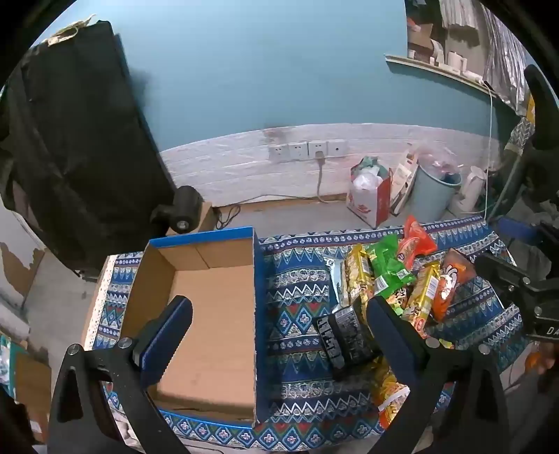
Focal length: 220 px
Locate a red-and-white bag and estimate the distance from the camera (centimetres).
(370, 196), 77.3 cm
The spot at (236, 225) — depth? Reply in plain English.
104.7 cm, roughly.
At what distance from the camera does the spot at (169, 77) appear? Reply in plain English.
Estimated at 58.0 cm.
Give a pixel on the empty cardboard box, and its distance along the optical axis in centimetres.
(210, 314), 37.9 cm
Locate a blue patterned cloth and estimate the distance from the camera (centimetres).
(297, 293), 36.8 cm
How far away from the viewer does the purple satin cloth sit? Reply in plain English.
I can't spot any purple satin cloth.
